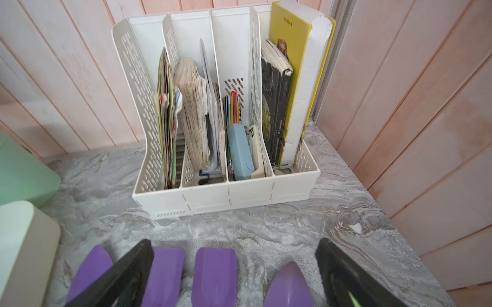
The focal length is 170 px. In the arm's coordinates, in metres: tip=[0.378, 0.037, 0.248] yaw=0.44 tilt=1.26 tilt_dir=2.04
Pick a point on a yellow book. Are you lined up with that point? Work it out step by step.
Yellow book: at (288, 40)
Going straight down, the gripper lands at: (254, 306)
Gap right in the picture ≈ 0.076 m
Gap up in the picture ≈ 0.279 m
Picture right, in the arm's axes = (cos(yaw), sin(yaw)) = (cos(0.44), sin(0.44)) = (0.905, 0.426)
Picture up, in the arm's axes = (-sin(yaw), cos(yaw)) = (-0.426, 0.905)
Move = gap right × picture right + gap up × picture up = 0.076 × (0.905, 0.426) + 0.279 × (-0.426, 0.905) = (-0.050, 0.285) m
Goal = tip + move = (0.378, 0.037) + (-0.050, 0.285) = (0.328, 0.322) m
Length of the move = √((-0.050)² + 0.285²) = 0.289 m
Lined up (within 0.02 m)? 0.289 ≥ 0.02, so no
